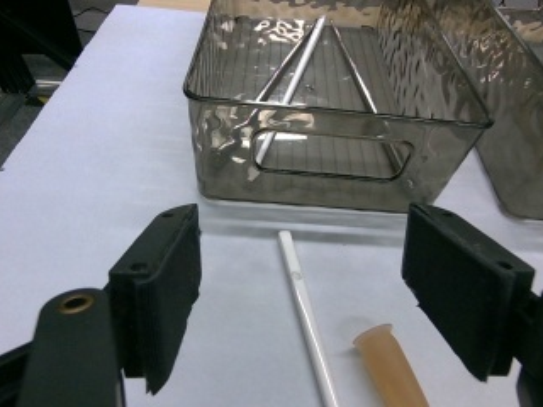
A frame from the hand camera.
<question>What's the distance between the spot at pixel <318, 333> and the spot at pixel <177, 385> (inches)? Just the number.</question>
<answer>2.8</answer>
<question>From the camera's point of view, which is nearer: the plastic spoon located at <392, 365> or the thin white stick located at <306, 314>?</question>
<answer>plastic spoon</answer>
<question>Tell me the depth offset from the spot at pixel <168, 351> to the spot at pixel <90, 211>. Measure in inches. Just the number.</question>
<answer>6.0</answer>
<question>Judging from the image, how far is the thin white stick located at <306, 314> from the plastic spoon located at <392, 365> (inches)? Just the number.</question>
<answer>1.9</answer>
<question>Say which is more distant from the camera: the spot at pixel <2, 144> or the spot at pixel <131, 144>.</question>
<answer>spot at pixel <2, 144></answer>
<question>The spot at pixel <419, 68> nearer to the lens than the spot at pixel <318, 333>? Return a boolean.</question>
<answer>false</answer>
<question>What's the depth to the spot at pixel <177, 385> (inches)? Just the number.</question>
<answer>6.6</answer>
